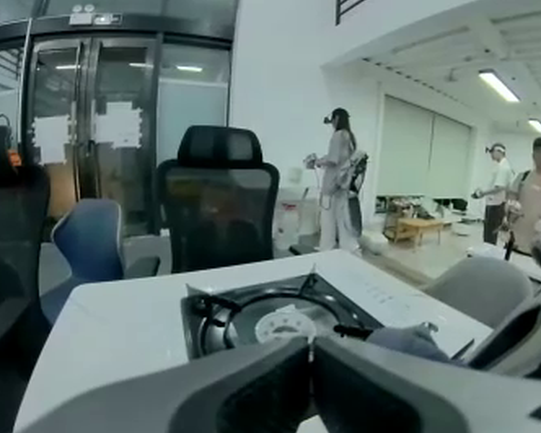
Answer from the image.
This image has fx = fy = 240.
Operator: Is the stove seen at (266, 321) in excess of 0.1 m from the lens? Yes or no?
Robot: Yes.
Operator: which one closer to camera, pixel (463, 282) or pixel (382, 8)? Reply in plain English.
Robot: Pixel (463, 282) is the nearer one.
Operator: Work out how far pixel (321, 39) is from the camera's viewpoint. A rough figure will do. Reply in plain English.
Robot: 2.9 m from the camera.
